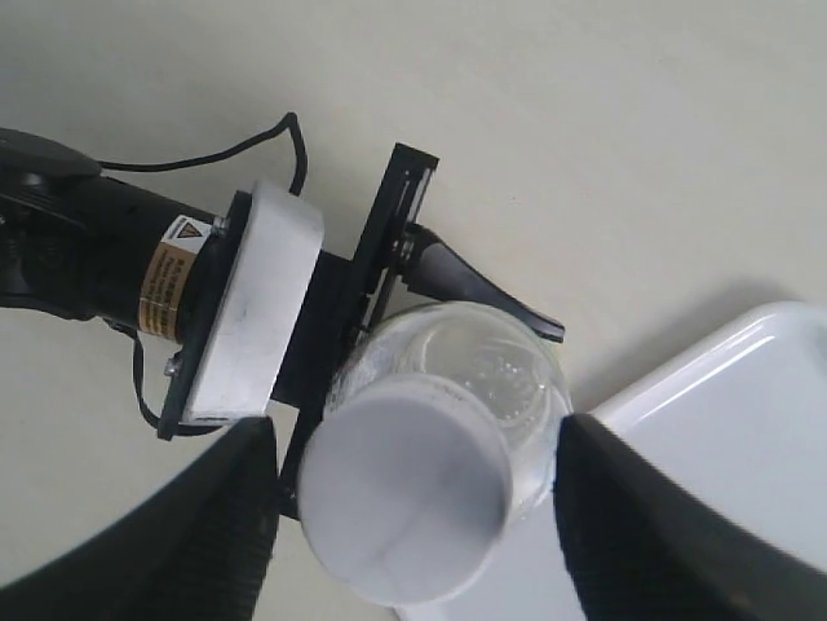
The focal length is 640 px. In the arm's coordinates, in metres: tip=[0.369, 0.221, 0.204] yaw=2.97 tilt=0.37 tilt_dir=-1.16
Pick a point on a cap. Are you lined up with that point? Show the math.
Cap: at (403, 489)
Spot straight below the gripper: (419, 464)
Gap right in the picture ≈ -0.002 m
Gap up in the picture ≈ -0.001 m
Picture right, in the arm's axes = (cos(yaw), sin(yaw)) = (cos(2.97), sin(2.97)) = (-0.985, 0.171)
Picture up, in the arm's axes = (-sin(yaw), cos(yaw)) = (-0.171, -0.985)
Move = gap right · picture right + gap up · picture up = -0.002 · (-0.985, 0.171) + (-0.001) · (-0.171, -0.985) = (0.002, 0.001) m
Goal = tip + move = (0.369, 0.221) + (0.002, 0.001) = (0.371, 0.222) m
Length of the move = √(0.002² + 0.001²) = 0.002 m
Lined up (within 0.02 m)? 0.002 < 0.02, so yes
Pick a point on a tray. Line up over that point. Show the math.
Tray: at (737, 390)
Spot straight below the gripper: (419, 464)
Gap right in the picture ≈ 0.119 m
Gap up in the picture ≈ -0.024 m, after correcting for the viewing angle (in raw pixels, the point is above the landing spot)
Picture right, in the arm's axes = (cos(yaw), sin(yaw)) = (cos(2.97), sin(2.97)) = (-0.985, 0.171)
Picture up, in the arm's axes = (-sin(yaw), cos(yaw)) = (-0.171, -0.985)
Move = gap right · picture right + gap up · picture up = 0.119 · (-0.985, 0.171) + (-0.024) · (-0.171, -0.985) = (-0.113, 0.044) m
Goal = tip + move = (0.369, 0.221) + (-0.113, 0.044) = (0.256, 0.265) m
Length of the move = √((-0.113)² + 0.044²) = 0.121 m
Already lined up (within 0.02 m)? 0.121 ≥ 0.02, so no
